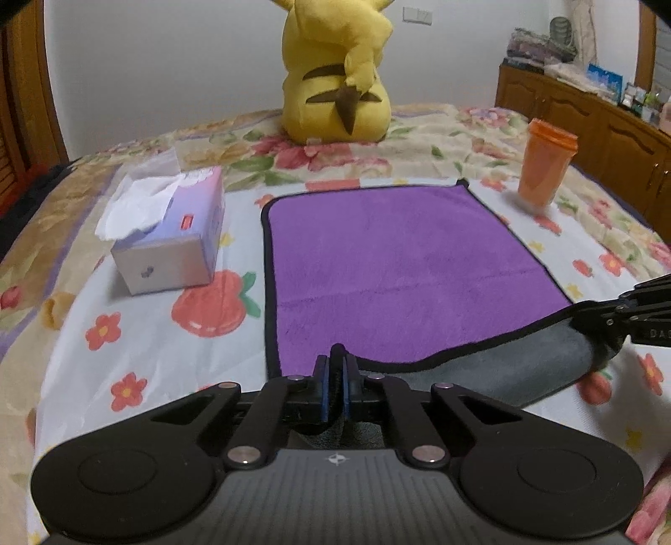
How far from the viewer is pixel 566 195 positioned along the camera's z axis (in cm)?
49.0

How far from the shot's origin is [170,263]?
239 mm

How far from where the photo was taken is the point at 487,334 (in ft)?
0.740

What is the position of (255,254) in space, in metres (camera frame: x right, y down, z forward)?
(-0.082, -0.036, 0.296)

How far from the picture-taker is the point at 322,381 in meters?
0.109

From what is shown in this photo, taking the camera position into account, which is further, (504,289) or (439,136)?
(439,136)

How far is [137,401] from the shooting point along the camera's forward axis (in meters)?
0.177

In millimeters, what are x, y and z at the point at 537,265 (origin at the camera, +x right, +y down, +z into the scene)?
(217, -28, 294)

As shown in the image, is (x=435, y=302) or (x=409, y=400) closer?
(x=409, y=400)

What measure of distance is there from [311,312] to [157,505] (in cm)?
20.2

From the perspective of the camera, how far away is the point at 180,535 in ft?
0.110

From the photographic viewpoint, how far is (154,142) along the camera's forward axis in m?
0.639

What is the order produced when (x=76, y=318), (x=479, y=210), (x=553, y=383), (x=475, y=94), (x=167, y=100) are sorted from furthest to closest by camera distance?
(x=475, y=94), (x=167, y=100), (x=479, y=210), (x=76, y=318), (x=553, y=383)

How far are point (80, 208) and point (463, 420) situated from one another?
1.964 feet

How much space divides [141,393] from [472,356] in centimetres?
23.9

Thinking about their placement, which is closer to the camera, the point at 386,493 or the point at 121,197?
the point at 386,493

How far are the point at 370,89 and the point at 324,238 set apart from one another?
418mm

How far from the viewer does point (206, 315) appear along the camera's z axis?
0.784 ft

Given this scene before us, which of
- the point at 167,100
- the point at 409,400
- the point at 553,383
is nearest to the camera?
the point at 409,400

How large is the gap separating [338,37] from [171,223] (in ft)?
1.529

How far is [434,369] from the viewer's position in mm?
197

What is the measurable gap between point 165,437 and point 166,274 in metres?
0.221

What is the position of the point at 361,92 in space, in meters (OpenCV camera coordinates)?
(0.041, -0.365, 0.492)
